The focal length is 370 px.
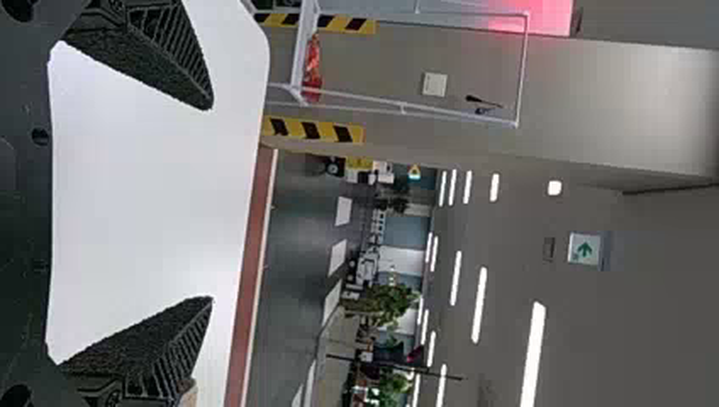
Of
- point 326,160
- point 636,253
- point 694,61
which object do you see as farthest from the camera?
point 326,160

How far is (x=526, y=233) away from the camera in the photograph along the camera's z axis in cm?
460.9

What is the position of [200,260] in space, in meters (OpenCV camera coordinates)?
(-0.194, 0.071, 0.447)

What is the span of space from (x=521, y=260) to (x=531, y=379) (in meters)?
1.426

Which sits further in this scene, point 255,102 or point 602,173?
point 602,173

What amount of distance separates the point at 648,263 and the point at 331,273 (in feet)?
17.378

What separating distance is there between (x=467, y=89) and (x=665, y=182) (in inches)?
50.28

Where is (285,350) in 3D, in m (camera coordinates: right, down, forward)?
(-0.881, 1.766, 4.360)

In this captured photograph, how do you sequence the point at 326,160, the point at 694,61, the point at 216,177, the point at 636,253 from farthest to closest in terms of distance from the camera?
the point at 326,160 > the point at 636,253 > the point at 694,61 > the point at 216,177

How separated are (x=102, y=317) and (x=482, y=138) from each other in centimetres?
197.0

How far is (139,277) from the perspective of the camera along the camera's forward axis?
342mm

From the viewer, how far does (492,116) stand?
2007 millimetres

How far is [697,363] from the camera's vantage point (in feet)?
6.299

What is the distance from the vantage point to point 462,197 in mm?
9264

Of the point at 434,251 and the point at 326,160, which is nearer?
the point at 326,160

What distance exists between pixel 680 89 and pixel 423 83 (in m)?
1.343

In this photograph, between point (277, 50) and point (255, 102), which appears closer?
point (255, 102)

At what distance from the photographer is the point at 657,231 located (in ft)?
7.616

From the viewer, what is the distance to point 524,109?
6.519 feet

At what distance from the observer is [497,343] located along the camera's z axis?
512.8 cm

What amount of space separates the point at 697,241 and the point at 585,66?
1.147 meters

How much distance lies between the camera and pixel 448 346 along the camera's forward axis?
8.474 meters

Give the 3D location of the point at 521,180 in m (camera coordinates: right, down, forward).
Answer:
(2.225, -0.295, 5.041)
